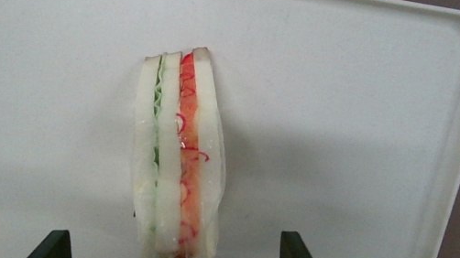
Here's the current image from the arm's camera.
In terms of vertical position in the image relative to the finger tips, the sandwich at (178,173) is further up.
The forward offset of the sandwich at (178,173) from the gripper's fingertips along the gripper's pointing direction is 0.03 meters.
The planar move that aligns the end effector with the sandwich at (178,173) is 0.00 meters to the left and 0.02 meters up.
